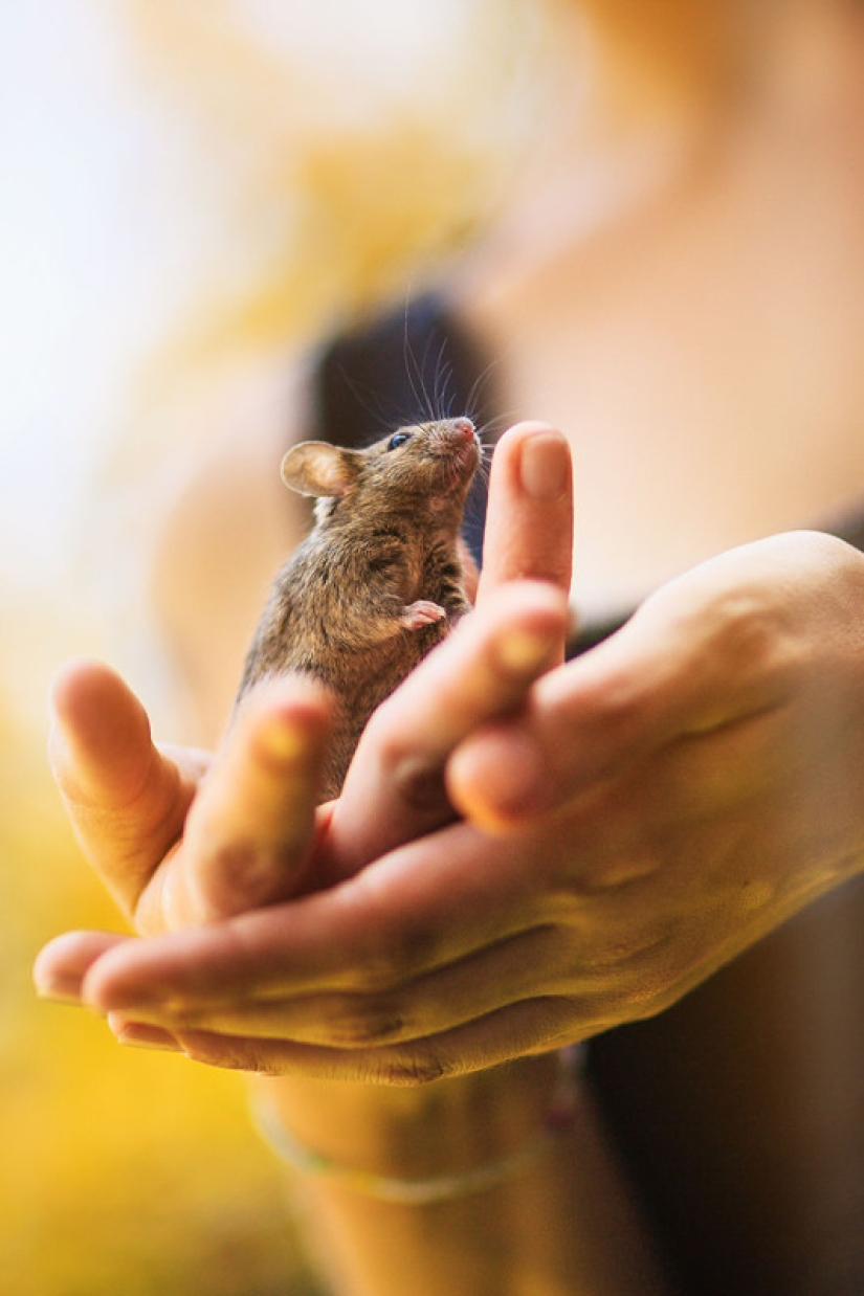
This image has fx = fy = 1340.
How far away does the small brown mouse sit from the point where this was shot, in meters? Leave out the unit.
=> 0.220
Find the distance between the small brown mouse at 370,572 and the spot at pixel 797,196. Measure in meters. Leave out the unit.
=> 0.131
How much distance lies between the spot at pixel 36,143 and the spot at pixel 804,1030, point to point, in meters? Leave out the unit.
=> 0.245
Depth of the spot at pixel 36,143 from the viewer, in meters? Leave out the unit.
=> 0.262
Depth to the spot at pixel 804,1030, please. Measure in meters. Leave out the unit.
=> 0.295
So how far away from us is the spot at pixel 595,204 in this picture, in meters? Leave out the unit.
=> 0.301
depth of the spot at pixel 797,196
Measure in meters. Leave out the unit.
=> 0.277
